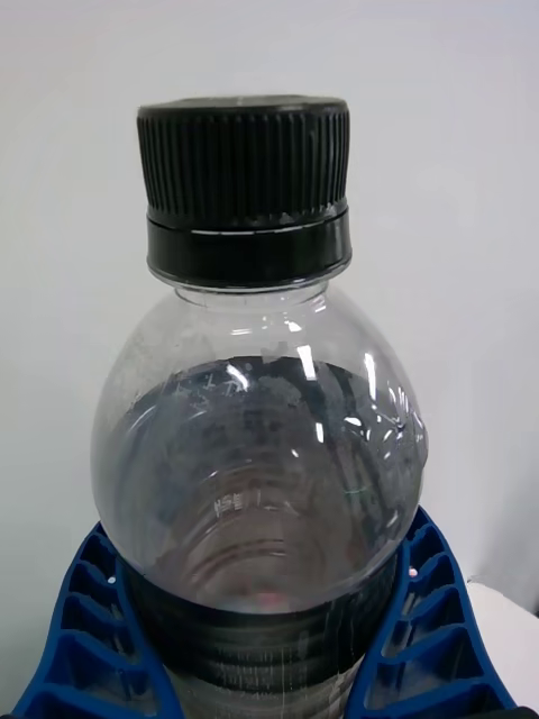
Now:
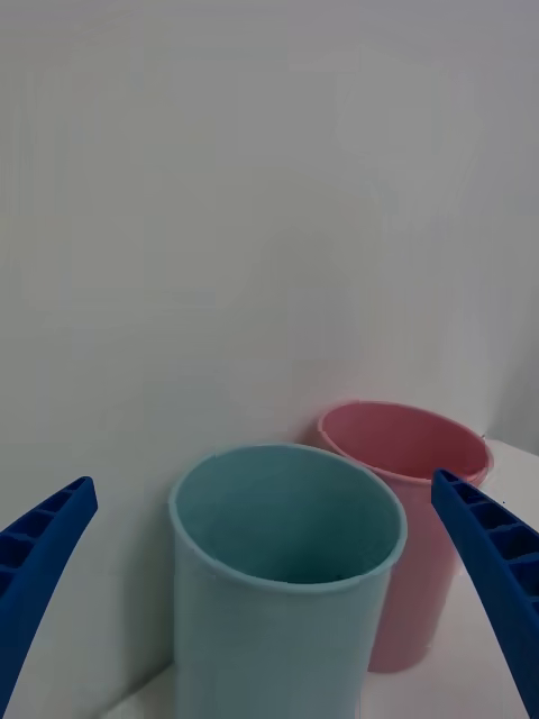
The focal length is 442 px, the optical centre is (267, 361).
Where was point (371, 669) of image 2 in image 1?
out of view
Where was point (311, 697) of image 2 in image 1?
out of view
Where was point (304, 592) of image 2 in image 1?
out of view
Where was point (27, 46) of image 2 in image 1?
out of view
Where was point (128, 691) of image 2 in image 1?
out of view
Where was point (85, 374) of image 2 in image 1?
out of view
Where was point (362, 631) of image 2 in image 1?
out of view
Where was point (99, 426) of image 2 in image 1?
out of view
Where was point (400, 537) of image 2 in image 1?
out of view
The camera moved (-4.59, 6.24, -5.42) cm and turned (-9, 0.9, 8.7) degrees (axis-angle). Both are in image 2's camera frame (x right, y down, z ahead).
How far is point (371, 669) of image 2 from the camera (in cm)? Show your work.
Match in image 1: out of view, so can't triangulate
Depth ≈ 42.6 cm
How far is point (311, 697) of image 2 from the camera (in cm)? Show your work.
Match in image 1: out of view, so can't triangulate
Depth ≈ 28.0 cm
